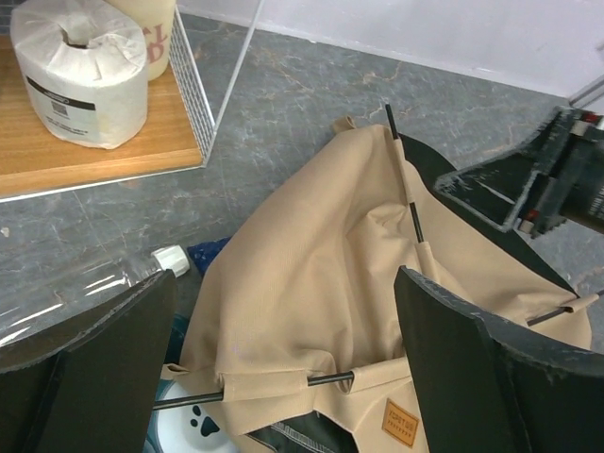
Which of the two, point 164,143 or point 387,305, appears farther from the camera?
point 164,143

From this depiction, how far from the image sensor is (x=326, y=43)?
2.105 ft

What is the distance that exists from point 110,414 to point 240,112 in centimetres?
48.2

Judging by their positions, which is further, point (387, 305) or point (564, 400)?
point (387, 305)

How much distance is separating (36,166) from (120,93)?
12.4 centimetres

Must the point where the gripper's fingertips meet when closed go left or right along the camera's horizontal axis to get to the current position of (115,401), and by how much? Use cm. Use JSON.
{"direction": "left", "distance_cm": 3.8}

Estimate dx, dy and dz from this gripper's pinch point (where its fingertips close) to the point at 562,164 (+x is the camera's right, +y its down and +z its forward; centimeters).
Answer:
(19.2, -6.3, 14.6)

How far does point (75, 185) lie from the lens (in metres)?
0.415

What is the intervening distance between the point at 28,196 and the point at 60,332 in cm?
38.4

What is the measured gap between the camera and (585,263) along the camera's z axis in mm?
687

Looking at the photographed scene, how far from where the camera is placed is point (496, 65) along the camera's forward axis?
76.0 cm

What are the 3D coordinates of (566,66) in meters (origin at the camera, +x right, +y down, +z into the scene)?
(0.505, -0.306, 0.786)

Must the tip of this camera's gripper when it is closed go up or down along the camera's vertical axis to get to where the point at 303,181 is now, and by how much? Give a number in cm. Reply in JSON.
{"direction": "up", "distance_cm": 6.5}

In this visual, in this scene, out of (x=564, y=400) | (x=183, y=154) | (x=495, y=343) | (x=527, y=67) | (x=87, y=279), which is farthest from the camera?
(x=527, y=67)

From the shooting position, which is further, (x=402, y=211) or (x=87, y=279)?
(x=402, y=211)

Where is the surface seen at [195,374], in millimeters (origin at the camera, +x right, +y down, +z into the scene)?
(-88, 122, 333)

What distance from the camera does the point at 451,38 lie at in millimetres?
682

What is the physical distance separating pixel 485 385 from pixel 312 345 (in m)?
0.321

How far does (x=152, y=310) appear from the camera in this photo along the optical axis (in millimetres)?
120

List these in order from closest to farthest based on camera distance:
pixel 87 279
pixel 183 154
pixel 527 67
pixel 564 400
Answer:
pixel 564 400
pixel 87 279
pixel 183 154
pixel 527 67

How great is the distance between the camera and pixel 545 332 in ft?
1.638

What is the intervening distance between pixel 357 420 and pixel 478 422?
0.312 meters

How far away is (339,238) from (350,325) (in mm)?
96

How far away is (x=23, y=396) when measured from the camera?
61mm

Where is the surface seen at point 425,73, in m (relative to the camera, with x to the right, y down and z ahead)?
(0.213, -0.266, 0.711)

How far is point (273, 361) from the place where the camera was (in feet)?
1.044

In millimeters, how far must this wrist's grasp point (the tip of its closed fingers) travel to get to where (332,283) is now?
285
